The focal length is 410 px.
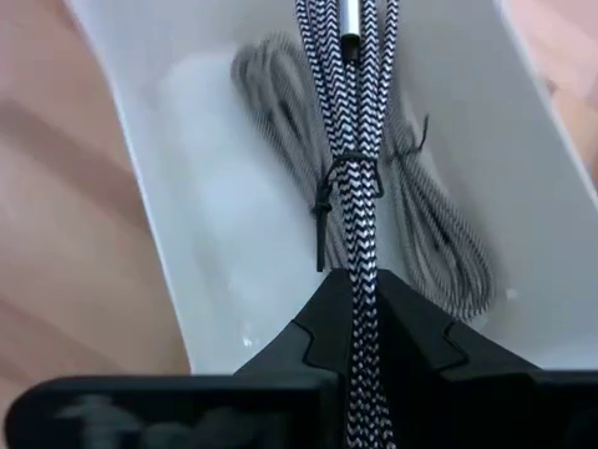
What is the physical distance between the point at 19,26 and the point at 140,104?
7.4cm

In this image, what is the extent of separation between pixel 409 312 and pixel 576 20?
249mm

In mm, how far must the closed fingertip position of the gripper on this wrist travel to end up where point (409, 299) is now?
22

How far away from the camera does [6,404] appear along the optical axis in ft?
0.579

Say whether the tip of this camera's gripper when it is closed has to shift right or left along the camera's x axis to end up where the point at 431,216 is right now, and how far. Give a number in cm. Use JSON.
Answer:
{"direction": "right", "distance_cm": 4.0}

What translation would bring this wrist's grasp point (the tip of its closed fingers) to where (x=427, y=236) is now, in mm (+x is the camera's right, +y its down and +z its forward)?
(38, -13, 69)

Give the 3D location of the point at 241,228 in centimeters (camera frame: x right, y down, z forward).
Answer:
(-2.7, 0.2, 19.3)

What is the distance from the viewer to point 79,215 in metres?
0.193

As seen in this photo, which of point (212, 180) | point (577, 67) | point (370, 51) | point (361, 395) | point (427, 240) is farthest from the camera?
point (577, 67)

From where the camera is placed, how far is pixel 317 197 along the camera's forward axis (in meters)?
0.190

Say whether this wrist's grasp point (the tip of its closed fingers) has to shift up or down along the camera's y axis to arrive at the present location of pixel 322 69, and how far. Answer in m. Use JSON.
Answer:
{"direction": "up", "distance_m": 0.060}

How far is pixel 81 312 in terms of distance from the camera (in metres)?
0.185

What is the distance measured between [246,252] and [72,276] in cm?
7.7

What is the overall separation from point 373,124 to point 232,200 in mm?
105

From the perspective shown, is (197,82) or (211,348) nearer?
(211,348)

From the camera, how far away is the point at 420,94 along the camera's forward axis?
187 mm

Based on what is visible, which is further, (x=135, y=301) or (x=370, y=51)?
(x=135, y=301)

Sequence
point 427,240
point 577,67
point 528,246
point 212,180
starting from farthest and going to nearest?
point 577,67 → point 212,180 → point 427,240 → point 528,246

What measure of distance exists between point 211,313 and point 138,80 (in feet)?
0.395

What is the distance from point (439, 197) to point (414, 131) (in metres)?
0.034

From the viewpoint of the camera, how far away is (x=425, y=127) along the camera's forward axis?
0.185 meters

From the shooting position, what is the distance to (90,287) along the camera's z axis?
0.187 meters

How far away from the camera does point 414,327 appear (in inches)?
2.90

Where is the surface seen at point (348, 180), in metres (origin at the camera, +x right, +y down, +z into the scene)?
(0.013, -0.011, 0.102)

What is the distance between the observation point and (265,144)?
201 mm

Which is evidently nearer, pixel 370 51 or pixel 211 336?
pixel 370 51

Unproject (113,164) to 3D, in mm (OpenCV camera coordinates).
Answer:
(-87, -29, 199)
